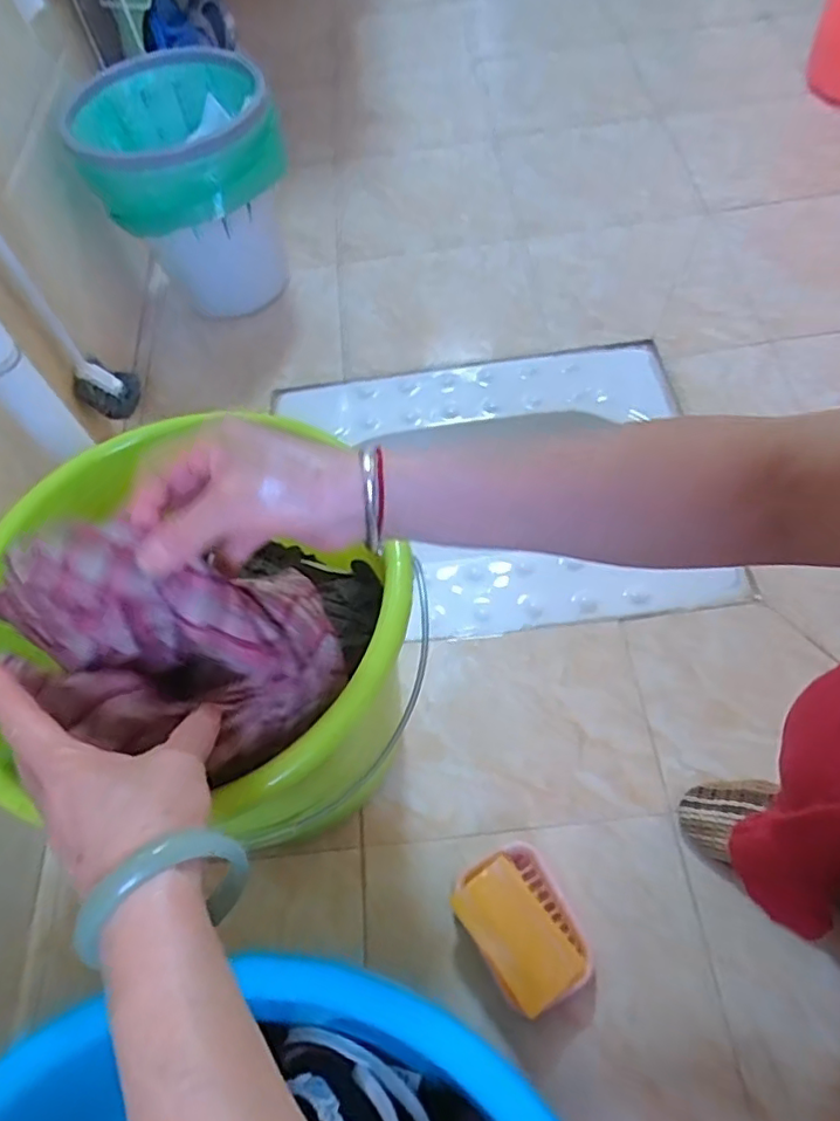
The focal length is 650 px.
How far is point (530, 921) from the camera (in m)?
0.532
